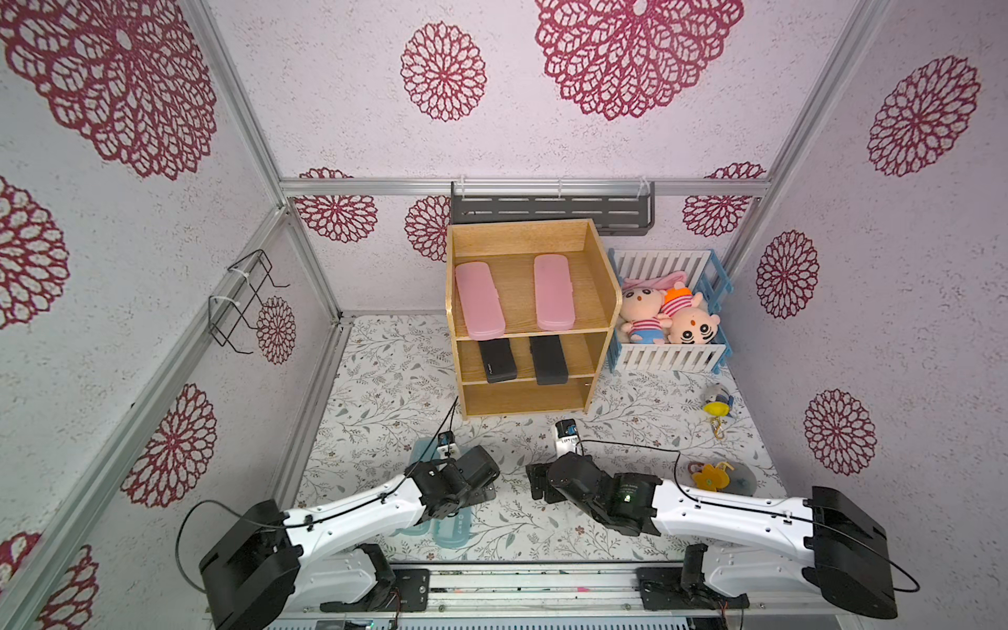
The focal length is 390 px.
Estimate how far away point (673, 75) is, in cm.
79.2
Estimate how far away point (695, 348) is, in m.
1.030
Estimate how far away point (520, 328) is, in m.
0.764
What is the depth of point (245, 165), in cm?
86.1
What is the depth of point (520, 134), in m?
0.875
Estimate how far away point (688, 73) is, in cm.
79.1
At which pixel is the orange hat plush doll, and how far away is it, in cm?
(681, 313), 106.1 cm
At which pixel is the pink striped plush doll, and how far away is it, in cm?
(642, 301), 105.0 cm
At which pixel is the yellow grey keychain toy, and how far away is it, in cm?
(718, 407), 97.8 cm
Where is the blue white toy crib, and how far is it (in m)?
(704, 272), 1.157 m
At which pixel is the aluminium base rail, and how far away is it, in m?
(561, 589), 0.769 m
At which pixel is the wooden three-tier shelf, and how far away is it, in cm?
(529, 305), 80.2 cm
